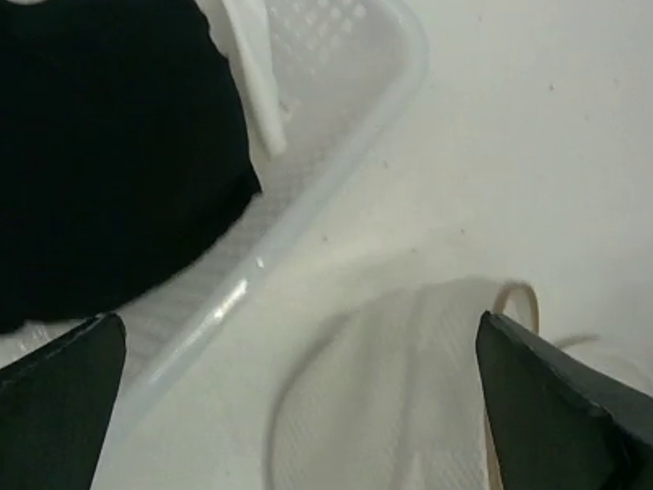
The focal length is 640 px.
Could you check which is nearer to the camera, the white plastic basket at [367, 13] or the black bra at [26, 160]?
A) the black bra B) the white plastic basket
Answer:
A
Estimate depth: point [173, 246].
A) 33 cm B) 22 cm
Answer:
A
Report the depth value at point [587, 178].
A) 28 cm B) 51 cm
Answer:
B
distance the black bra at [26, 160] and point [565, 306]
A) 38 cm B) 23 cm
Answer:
A
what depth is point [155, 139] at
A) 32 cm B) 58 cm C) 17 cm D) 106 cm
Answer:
A
